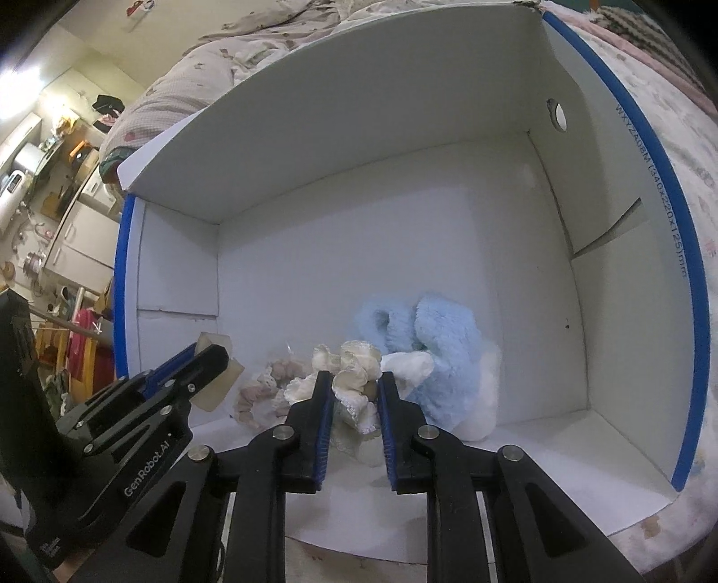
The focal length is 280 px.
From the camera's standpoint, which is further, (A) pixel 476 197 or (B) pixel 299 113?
(A) pixel 476 197

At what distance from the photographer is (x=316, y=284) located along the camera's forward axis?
22.1 cm

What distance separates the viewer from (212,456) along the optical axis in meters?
0.064

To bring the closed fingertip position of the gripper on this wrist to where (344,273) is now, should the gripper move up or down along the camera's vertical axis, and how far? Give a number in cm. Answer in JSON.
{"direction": "up", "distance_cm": 6.6}

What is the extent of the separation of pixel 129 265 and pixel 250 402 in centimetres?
15.8

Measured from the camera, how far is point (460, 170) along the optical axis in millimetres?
179

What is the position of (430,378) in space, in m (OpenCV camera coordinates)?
(0.038, 0.035, 0.136)

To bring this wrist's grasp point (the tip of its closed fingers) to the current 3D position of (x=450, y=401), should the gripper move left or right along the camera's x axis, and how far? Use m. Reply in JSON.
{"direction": "right", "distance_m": 0.047}

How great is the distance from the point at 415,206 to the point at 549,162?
0.366 ft

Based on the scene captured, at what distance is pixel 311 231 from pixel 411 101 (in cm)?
13.4

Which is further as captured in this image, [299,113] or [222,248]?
[222,248]

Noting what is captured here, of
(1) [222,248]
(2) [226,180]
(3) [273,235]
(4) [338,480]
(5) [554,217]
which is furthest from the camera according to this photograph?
(1) [222,248]

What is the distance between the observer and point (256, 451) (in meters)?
0.067

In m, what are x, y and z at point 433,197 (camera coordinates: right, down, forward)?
(0.057, -0.084, 0.187)

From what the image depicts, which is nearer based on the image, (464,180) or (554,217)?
(554,217)

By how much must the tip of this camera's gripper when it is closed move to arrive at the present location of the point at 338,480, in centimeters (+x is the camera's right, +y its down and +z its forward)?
(-1.1, 5.4, -0.3)

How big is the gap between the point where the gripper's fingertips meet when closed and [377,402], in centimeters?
2.4

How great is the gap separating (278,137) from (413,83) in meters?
0.101

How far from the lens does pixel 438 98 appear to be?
0.136 metres

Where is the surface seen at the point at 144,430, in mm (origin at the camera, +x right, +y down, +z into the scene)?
(-93, 52, 85)

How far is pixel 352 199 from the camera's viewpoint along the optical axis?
0.214m

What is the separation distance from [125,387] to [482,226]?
0.866 ft

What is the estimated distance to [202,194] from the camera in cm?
21.4

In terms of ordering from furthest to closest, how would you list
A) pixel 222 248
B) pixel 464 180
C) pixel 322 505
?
pixel 222 248 > pixel 464 180 > pixel 322 505

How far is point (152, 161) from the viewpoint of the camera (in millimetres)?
148

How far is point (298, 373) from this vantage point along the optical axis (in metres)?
0.204

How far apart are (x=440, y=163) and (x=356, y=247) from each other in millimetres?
95
